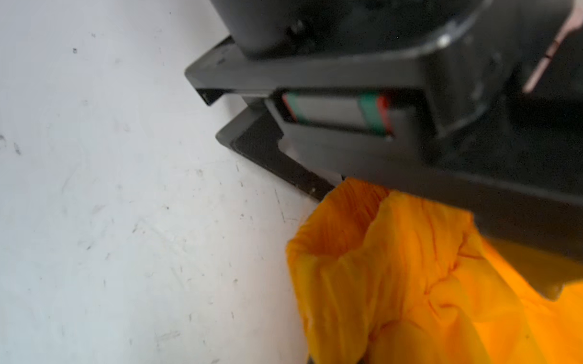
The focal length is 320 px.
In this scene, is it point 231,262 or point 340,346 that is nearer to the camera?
point 340,346

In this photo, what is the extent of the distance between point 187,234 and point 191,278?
1.7 centimetres

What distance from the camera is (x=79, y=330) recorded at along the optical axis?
0.401 feet

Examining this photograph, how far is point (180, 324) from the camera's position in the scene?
13.3cm

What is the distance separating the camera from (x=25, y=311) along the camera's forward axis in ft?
0.391

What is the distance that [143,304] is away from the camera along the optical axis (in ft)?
0.429

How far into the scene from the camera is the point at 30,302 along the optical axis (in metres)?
0.120

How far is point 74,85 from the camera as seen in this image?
0.147 m

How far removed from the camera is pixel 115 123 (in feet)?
0.485

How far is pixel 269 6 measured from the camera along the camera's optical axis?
6.4cm

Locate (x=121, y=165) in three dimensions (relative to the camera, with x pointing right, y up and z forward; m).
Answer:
(-0.068, 0.006, 0.143)

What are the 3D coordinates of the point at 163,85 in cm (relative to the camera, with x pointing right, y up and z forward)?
(-5.8, 4.3, 16.1)

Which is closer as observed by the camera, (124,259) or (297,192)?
(124,259)

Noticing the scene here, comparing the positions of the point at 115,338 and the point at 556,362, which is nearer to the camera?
the point at 115,338

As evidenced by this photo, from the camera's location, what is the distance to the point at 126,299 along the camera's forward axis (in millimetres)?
130

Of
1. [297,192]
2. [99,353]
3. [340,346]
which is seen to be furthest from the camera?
[297,192]

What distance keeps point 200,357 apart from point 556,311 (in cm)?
18.9

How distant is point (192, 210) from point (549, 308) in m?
0.197

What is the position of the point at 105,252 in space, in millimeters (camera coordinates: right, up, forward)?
(-68, -24, 132)

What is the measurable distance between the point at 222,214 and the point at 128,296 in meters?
0.045

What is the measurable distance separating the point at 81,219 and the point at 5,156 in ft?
0.107

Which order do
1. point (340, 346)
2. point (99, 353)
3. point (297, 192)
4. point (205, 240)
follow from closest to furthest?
point (340, 346), point (99, 353), point (205, 240), point (297, 192)

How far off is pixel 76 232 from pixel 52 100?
0.052 m
